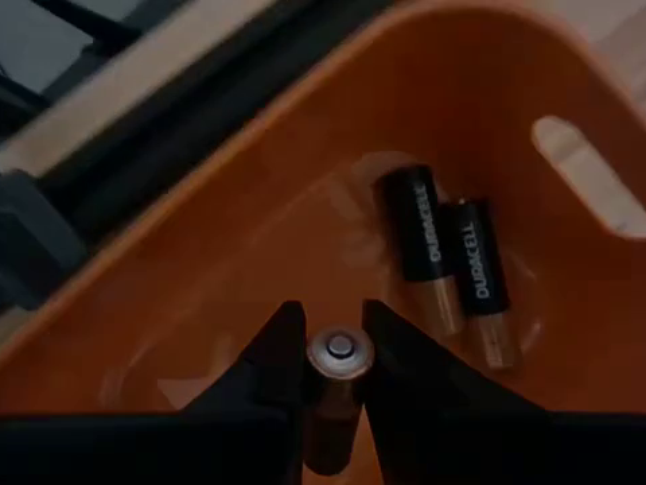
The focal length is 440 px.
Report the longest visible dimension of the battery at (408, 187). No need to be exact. 5 cm
